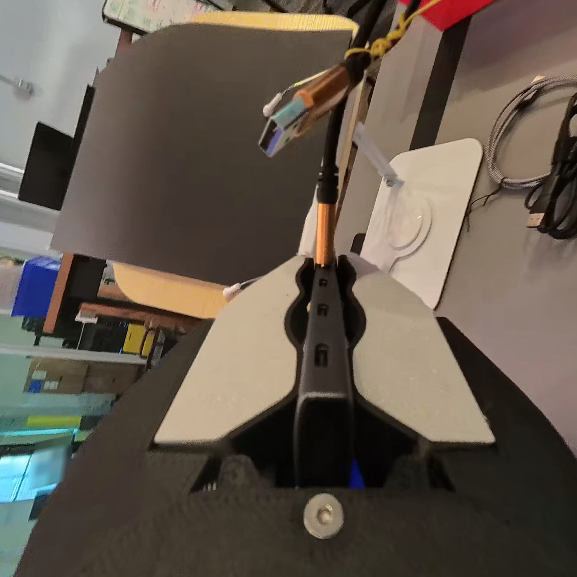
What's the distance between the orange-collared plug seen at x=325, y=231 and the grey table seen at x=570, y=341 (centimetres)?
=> About 27.0 centimetres
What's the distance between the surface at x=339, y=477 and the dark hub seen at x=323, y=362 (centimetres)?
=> About 2.1 centimetres
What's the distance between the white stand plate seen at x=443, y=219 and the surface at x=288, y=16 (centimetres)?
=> About 28.5 centimetres
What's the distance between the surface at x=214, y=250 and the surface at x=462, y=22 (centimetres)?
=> About 46.1 centimetres
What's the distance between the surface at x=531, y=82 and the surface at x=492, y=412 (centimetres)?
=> About 42.0 centimetres
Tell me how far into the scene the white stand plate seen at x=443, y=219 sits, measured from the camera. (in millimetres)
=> About 383 millimetres
